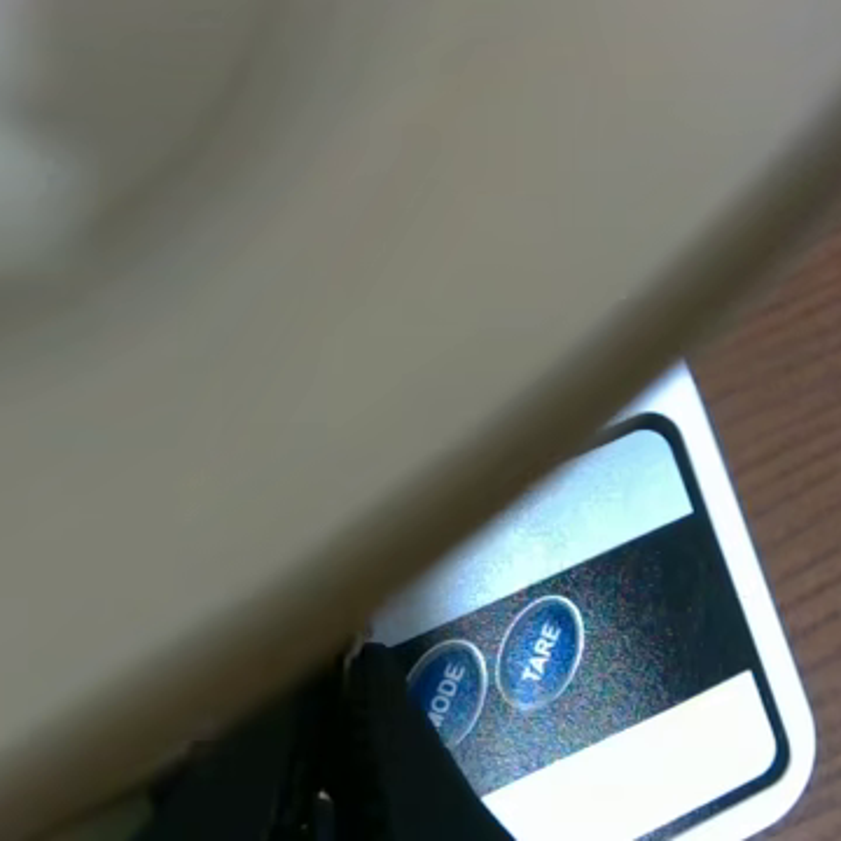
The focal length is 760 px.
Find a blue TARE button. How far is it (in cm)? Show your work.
Position in the image: (543, 641)
Edge pixels: (519, 706), (561, 599)
Span in pixels = sqrt((561 - 519)^2 + (706 - 599)^2) = 115 px
True span ≈ 1.5 cm
Depth = focal length * true span / span in pixels = 760 * 1.5 / 115 = 9.9 cm
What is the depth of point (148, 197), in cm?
12.5
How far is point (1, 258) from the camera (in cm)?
12.2
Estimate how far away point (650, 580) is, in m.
0.101
